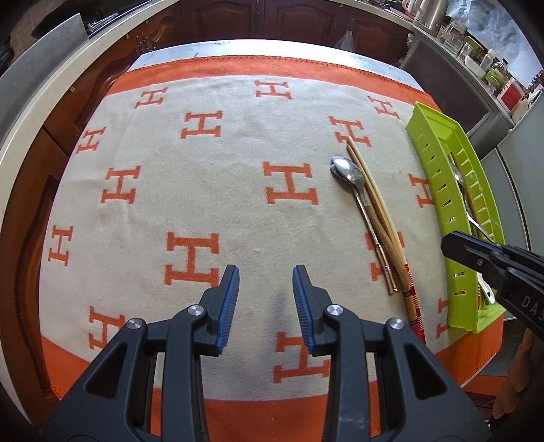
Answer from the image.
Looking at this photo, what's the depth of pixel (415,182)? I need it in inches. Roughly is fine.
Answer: Approx. 8 inches
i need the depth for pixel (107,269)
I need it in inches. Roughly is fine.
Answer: Approx. 6 inches
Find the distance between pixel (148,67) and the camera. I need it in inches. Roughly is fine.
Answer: Approx. 10 inches
